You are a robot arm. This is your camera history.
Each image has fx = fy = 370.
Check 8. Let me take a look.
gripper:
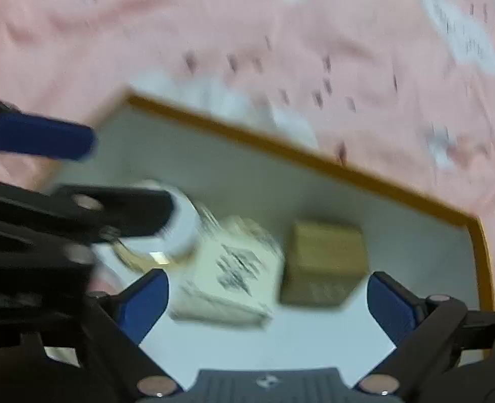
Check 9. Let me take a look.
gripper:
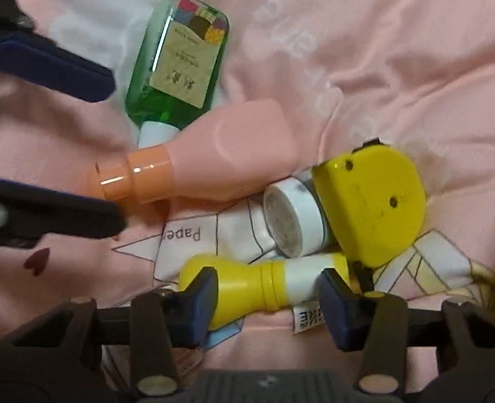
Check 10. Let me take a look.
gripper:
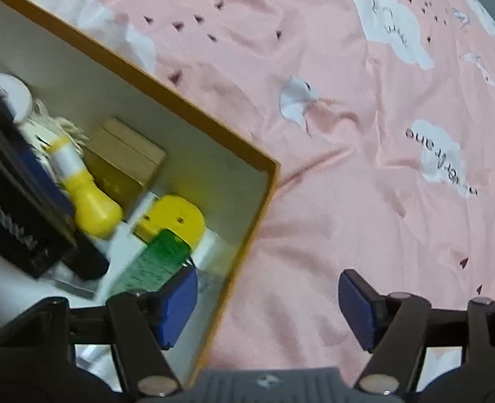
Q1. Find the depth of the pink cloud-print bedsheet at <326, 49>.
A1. 18.5 inches

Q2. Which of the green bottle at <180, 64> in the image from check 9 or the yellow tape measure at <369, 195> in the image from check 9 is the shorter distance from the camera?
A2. the yellow tape measure

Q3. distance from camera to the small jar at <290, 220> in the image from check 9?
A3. 7.0 inches

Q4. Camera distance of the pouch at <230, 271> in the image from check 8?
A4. 11.3 inches

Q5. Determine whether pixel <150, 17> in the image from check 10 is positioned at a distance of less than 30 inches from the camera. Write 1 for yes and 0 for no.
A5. 1

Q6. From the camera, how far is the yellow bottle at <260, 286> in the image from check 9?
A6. 7.0 inches

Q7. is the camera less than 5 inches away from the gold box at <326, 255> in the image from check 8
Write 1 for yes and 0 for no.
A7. 0

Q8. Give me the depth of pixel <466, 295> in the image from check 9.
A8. 5.7 inches

